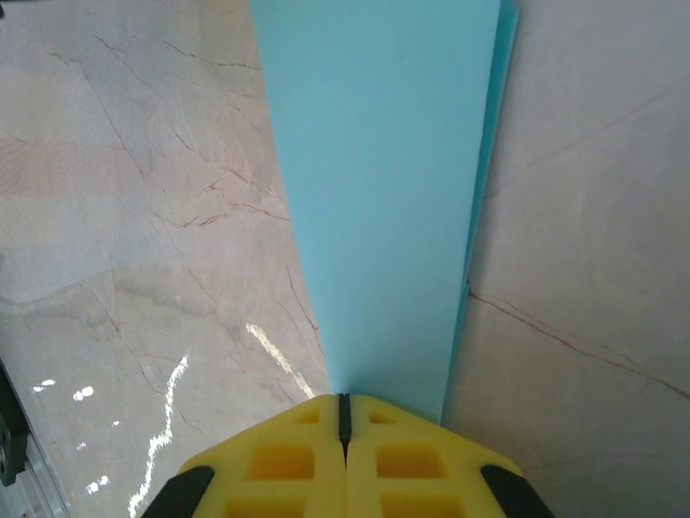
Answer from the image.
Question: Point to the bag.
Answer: I can't tell, because I don't see any bag.

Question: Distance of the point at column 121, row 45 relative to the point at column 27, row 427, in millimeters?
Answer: 271 mm.

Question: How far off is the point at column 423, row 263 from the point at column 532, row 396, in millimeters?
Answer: 29 mm.

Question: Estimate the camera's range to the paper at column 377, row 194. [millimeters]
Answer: 83 mm.

